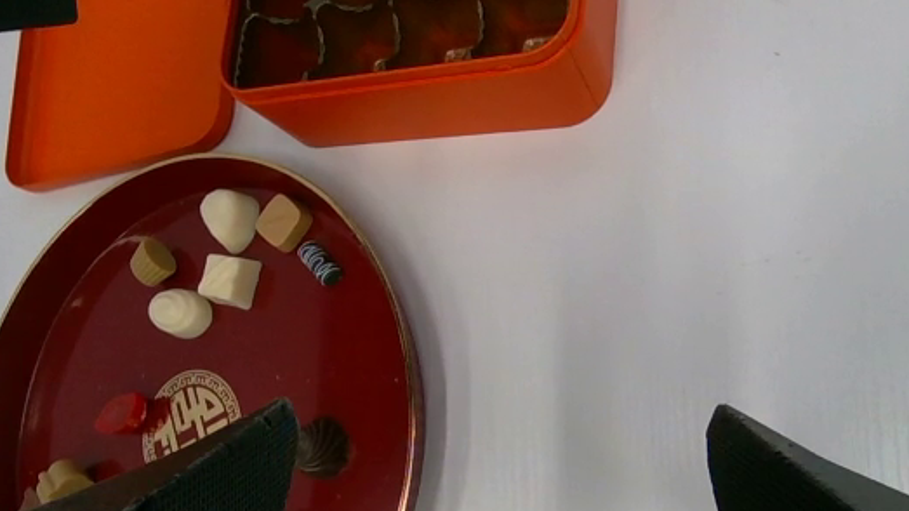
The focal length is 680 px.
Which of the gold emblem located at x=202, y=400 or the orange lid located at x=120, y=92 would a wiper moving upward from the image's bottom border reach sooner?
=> the gold emblem
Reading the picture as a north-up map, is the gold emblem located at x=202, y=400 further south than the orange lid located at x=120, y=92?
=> yes
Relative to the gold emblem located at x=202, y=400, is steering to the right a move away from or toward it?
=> away from
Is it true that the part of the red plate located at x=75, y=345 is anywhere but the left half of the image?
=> no
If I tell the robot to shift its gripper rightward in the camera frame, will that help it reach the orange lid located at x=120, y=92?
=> no
